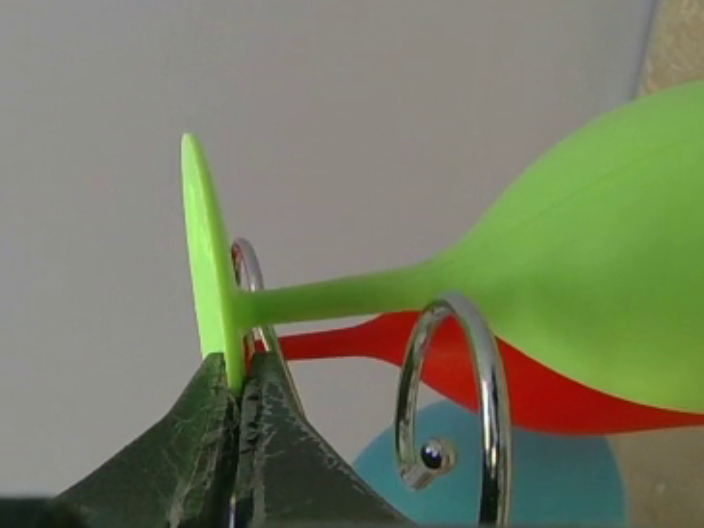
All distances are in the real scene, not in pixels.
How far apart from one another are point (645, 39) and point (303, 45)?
9.88 inches

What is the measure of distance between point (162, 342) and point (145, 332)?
1.4 centimetres

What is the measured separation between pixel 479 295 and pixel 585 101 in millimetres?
452

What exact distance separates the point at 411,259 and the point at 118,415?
234mm

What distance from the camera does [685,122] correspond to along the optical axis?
0.155m

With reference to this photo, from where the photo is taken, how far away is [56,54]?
0.425 m

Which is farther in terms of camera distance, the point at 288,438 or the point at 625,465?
the point at 625,465

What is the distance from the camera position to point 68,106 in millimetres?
436

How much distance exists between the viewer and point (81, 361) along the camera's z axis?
485 millimetres

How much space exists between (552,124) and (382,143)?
0.135 m

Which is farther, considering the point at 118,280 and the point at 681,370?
the point at 118,280

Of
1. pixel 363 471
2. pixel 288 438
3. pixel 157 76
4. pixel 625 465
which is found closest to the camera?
pixel 288 438

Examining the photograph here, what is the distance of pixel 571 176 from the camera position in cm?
15.7

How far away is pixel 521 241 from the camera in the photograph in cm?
15.5

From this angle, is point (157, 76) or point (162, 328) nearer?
point (157, 76)

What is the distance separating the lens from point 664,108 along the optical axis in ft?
0.527

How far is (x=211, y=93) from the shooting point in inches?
18.32

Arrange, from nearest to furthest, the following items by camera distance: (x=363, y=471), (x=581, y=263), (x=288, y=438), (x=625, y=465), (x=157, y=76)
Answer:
(x=288, y=438), (x=581, y=263), (x=363, y=471), (x=157, y=76), (x=625, y=465)

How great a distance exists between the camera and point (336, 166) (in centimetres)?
51.0

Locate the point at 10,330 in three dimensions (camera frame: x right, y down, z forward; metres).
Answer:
(-0.218, 0.043, 0.462)

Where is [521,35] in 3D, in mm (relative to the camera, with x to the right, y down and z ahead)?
(118, -160, 532)

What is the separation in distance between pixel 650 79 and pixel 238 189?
29.8 centimetres

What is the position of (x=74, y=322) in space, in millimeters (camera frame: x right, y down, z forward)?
(-181, 38, 475)
